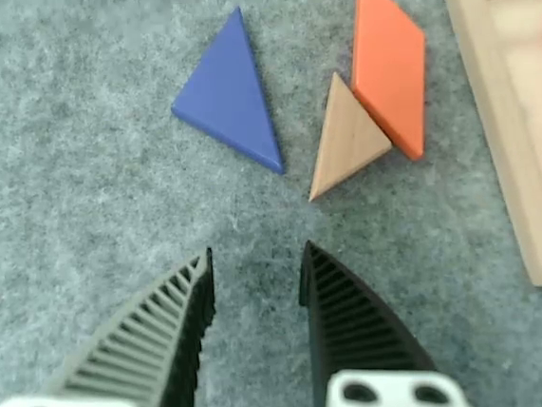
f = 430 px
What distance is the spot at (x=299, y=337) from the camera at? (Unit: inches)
5.9 inches
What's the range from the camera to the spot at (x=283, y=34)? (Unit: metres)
0.169 metres
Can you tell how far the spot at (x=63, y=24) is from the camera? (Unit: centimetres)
16.5 centimetres
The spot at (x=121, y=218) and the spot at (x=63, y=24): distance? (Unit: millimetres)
81 millimetres
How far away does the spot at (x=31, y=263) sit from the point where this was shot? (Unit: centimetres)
14.8 centimetres
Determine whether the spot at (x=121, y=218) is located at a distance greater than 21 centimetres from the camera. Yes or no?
No
